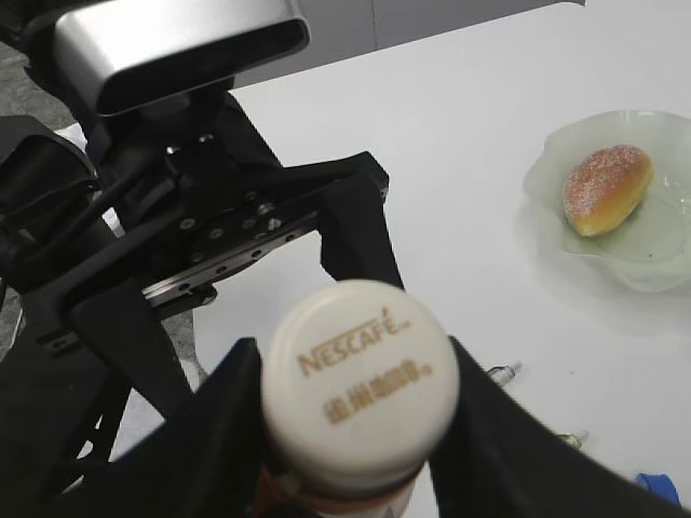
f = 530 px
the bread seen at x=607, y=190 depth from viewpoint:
530 millimeters
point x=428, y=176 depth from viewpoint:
634 millimeters
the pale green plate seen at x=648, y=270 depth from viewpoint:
516 millimeters
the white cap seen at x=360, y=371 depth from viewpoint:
85 millimeters
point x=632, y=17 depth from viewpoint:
764 millimeters
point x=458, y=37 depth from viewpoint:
797 millimeters
